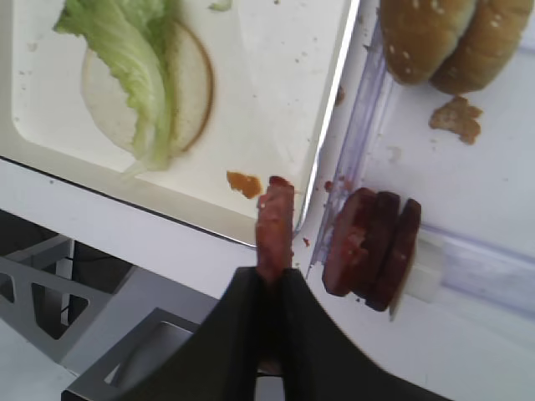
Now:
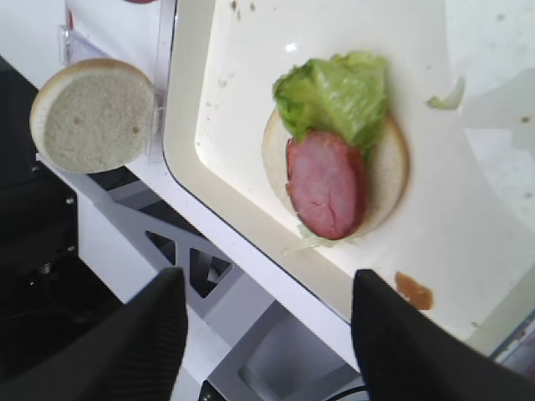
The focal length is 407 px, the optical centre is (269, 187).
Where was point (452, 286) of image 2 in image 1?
[269, 163]
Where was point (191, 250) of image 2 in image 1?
[33, 285]
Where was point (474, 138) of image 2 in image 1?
[249, 25]
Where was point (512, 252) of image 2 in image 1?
[299, 111]
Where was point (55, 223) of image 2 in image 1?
out of view
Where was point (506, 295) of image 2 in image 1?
[306, 151]
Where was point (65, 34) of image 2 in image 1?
out of view
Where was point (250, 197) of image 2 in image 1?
[81, 157]
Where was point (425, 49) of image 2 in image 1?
out of view
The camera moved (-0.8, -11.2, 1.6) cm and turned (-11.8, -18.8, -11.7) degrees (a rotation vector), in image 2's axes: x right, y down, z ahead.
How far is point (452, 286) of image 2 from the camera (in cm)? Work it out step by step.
Match in image 1: (269, 163)
Lens distortion: small
With the camera's turn undone = (269, 163) rotated by (11.8, 18.8, 11.7) degrees = (424, 88)
Shift in y = 88 - 286 = -198 px
Pixels from centre = 88 - 187 = -99 px
Depth = (focal length · move down - pixels from centre · move ahead) / shift = (407 · (-11.2) - (-99) · 1.6) / (-198) = (-4558.4 - (-158.4)) / (-198) = -4400 / (-198) = 22.2 cm
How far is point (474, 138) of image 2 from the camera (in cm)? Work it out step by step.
Match in image 1: (249, 25)
Lens distortion: small
With the camera's turn undone = (249, 25) rotated by (11.8, 18.8, 11.7) degrees = (441, -81)
Shift in y = -81 - 138 = -219 px
Pixels from centre = -81 - 187 = -268 px
Depth = (focal length · move down - pixels from centre · move ahead) / shift = (407 · (-11.2) - (-268) · 1.6) / (-219) = (-4558.4 - (-428.8)) / (-219) = -4129.6 / (-219) = 18.9 cm
